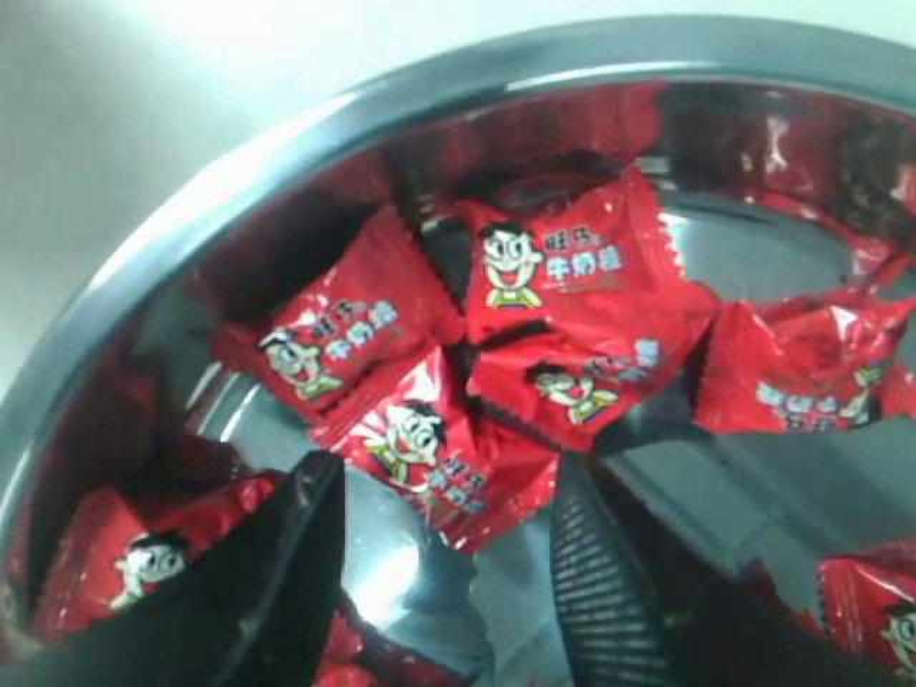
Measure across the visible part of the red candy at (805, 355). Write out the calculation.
Real size ≈ 2.5 cm
Edges: (804, 296), (807, 429)
Size in the image = √((807 - 804)² + (429 - 296)²) = 133 px
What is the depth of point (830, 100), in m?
0.099
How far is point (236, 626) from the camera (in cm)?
6.7
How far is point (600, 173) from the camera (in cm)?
12.4
